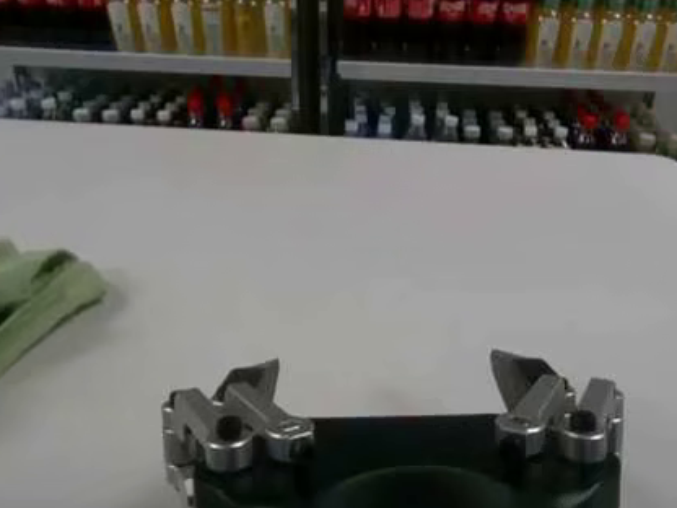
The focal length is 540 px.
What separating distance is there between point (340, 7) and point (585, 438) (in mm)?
1224

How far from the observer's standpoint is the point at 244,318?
337 mm

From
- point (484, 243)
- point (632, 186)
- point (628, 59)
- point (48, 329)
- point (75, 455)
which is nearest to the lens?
point (75, 455)

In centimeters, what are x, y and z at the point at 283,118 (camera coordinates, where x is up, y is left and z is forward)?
(33.8, 13.3, 135.5)

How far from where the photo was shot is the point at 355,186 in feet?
1.636

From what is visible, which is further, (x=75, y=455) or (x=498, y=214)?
(x=498, y=214)

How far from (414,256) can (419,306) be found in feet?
0.198

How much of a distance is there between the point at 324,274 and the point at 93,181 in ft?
0.865

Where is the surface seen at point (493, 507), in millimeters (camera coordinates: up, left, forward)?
(-61, -38, 128)

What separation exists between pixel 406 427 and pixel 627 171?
0.479 m

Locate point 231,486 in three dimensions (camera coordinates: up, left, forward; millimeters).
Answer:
(-60, 27, 141)

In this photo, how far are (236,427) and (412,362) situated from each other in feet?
0.526

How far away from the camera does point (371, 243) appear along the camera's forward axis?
0.413 m

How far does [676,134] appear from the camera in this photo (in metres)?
1.338

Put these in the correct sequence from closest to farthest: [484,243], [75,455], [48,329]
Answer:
[75,455]
[48,329]
[484,243]

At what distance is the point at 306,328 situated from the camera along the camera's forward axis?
1.075 ft

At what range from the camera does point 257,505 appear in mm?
135

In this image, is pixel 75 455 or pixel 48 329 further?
pixel 48 329

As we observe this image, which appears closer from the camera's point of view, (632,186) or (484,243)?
(484,243)

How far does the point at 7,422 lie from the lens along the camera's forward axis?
27.1 centimetres

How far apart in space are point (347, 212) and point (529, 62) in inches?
37.99

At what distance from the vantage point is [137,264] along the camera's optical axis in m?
0.389

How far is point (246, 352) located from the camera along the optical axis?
1.021 ft
